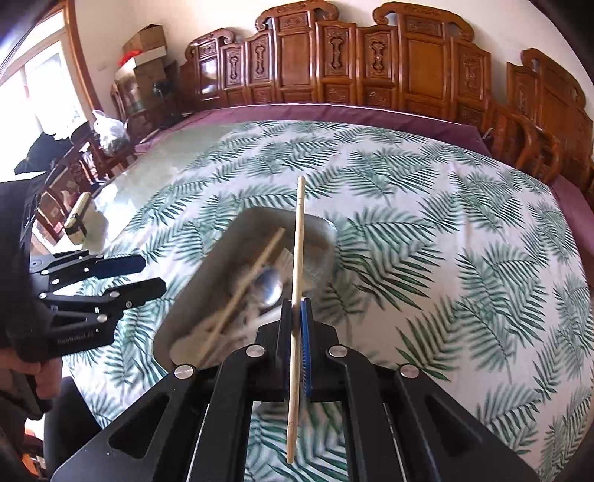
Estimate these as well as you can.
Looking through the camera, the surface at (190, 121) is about 126.0 centimeters away.
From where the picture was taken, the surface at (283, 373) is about 7.2 centimeters away.
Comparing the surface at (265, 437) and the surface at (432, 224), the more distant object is the surface at (432, 224).
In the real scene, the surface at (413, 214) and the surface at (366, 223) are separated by 7.7 centimeters, point to point.
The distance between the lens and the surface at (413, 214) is 30.4 centimeters.
